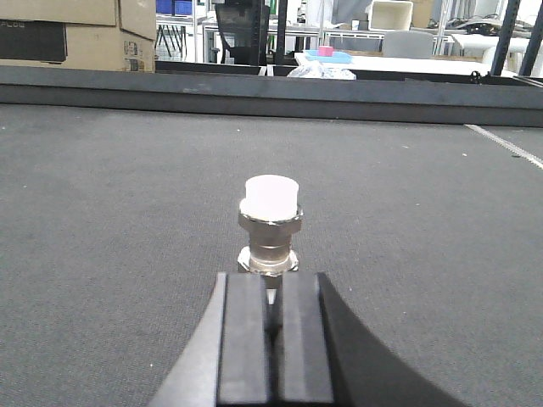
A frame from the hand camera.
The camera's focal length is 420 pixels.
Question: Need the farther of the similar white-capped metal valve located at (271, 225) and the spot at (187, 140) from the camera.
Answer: The spot at (187, 140) sits farther back.

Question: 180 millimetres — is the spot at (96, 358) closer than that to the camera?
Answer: no

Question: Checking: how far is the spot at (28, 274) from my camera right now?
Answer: 37.4 centimetres, roughly.

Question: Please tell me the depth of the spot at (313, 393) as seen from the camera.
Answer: The spot at (313, 393) sits about 7.4 centimetres away.

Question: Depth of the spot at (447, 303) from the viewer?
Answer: It's about 36.1 centimetres away.

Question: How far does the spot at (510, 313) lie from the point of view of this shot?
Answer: I'd estimate 35.3 centimetres.

